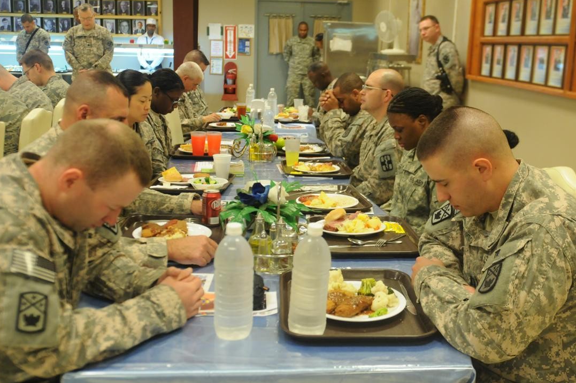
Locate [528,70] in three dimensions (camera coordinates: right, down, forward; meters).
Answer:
(1.90, -0.95, 4.53)

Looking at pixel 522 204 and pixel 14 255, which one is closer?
pixel 14 255

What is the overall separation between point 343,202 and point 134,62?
8514 millimetres

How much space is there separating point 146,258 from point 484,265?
942mm

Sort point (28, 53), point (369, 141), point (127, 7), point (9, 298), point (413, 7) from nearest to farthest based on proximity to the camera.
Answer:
point (9, 298) < point (369, 141) < point (28, 53) < point (413, 7) < point (127, 7)

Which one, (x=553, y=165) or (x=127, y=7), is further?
(x=127, y=7)

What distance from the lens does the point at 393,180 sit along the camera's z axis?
3.18m

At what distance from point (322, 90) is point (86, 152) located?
5.48m

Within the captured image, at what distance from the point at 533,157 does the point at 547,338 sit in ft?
11.1

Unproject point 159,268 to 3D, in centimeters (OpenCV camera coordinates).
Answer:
(-35, 21, 159)

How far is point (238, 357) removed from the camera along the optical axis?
1252mm

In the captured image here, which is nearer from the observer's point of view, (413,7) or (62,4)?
(413,7)

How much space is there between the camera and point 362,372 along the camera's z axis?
121 centimetres

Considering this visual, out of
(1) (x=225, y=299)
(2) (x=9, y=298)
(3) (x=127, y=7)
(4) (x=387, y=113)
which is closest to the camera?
(2) (x=9, y=298)

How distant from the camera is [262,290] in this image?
1.53 m

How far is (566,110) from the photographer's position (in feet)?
13.1

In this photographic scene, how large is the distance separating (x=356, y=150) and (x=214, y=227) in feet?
6.76

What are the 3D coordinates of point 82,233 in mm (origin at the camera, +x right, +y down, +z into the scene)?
(-469, 95, 1330)

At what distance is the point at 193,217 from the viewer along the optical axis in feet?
7.39

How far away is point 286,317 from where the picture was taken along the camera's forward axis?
1.40m

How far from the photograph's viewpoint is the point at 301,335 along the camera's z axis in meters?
1.31

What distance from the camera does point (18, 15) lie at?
1001 cm

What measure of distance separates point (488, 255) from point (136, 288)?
3.06 ft
